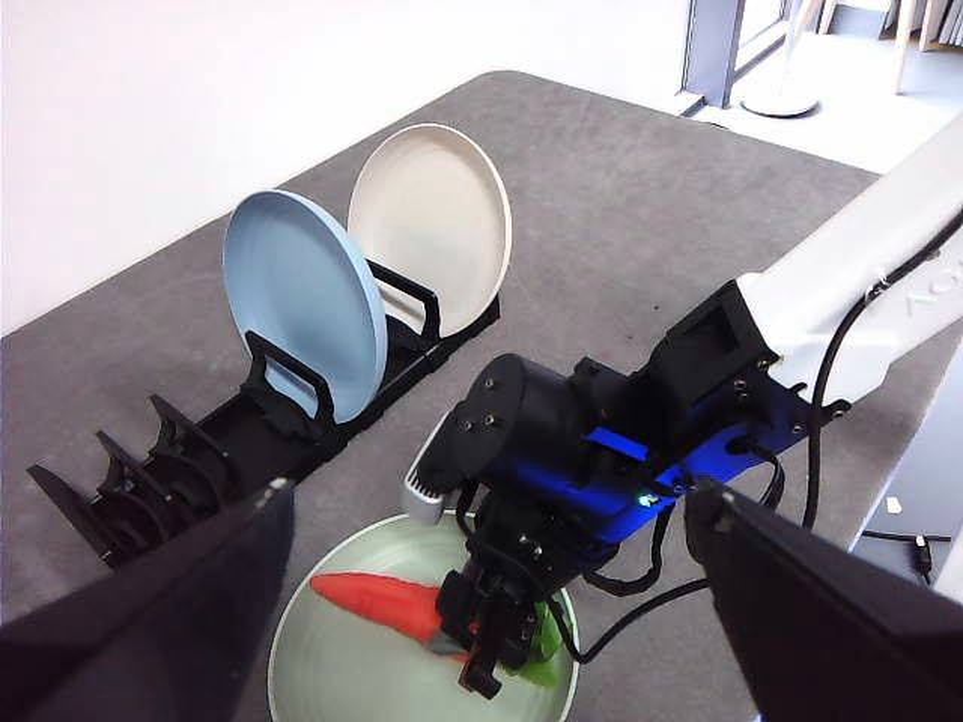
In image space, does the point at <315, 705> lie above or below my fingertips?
below
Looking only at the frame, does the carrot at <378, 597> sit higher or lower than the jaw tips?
lower
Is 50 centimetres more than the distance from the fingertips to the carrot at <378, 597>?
yep
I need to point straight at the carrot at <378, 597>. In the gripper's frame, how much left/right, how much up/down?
7.7 centimetres to the left; 23.8 centimetres down
